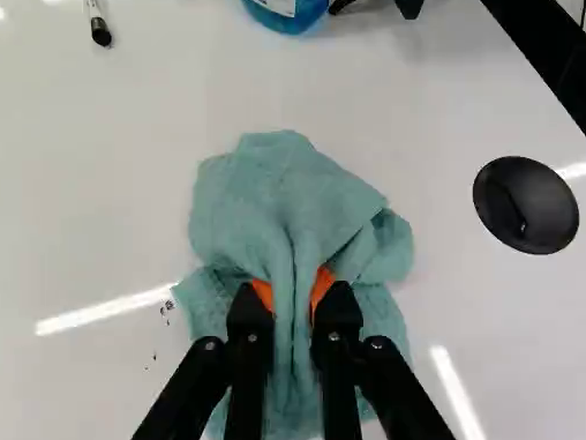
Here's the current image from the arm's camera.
depth from camera for pixel (189, 103)
Tell me briefly.
Answer:
About 0.273 m.
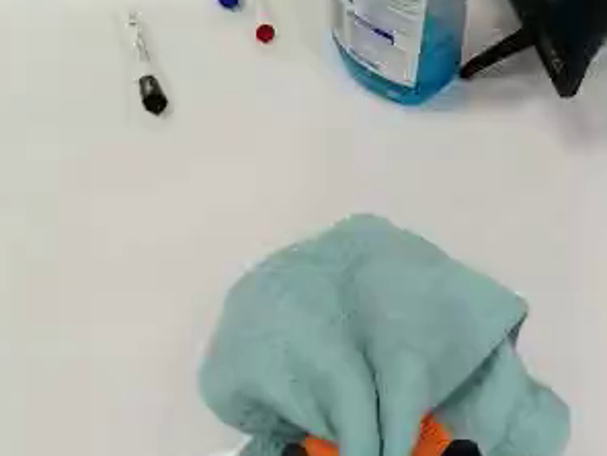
depth from camera for pixel (464, 87)
Tell me briefly.
Answer:
About 0.426 m.
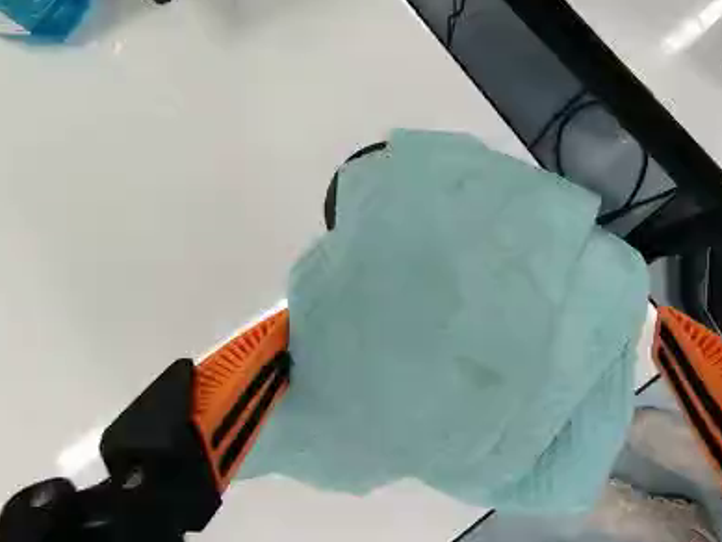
depth from camera for pixel (370, 505)
Tell me briefly.
Answer:
About 0.289 m.
